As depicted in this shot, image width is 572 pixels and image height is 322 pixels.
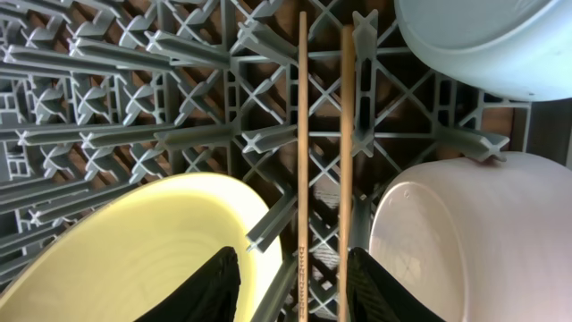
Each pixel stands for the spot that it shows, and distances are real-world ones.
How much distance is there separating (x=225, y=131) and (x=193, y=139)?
0.104 feet

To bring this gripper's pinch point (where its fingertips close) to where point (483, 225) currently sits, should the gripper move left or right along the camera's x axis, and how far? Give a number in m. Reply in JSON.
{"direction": "right", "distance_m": 0.068}

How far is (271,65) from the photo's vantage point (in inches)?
8.58

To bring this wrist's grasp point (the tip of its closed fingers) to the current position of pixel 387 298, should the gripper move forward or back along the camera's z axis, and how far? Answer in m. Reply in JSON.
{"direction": "back", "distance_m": 0.033}

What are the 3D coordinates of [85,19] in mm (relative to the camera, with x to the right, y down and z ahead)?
(-182, -128, 258)

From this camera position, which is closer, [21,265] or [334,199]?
[334,199]

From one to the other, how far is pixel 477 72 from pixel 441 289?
0.09 metres

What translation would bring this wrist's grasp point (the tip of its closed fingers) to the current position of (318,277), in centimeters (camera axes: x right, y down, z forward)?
(2.6, 6.3, 14.6)

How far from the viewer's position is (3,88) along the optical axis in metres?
0.29

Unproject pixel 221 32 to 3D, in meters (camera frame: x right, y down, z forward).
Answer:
(-0.052, -0.100, 0.224)

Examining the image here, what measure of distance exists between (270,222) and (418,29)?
0.419 feet

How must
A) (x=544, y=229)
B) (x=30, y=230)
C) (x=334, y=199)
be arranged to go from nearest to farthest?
(x=544, y=229) < (x=334, y=199) < (x=30, y=230)

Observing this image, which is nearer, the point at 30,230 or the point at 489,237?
the point at 489,237

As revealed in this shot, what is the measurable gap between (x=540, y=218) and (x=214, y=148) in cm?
20.7

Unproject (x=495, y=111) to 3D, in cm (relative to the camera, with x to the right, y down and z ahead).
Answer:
(13.0, -3.2, 18.1)

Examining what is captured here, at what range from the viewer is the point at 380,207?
6.57 inches

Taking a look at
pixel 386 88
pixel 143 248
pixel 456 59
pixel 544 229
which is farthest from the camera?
pixel 386 88

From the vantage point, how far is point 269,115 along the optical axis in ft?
0.74

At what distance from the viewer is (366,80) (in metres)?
0.20

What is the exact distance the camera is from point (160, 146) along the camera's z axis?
0.819 feet

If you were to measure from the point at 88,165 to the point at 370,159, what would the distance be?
0.821 ft

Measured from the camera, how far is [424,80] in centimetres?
18.4

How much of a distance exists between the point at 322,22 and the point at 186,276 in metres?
0.18

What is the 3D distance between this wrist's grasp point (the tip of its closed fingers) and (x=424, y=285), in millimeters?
64

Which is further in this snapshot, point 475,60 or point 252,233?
point 252,233

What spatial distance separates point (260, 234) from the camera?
159mm

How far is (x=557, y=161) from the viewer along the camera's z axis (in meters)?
0.15
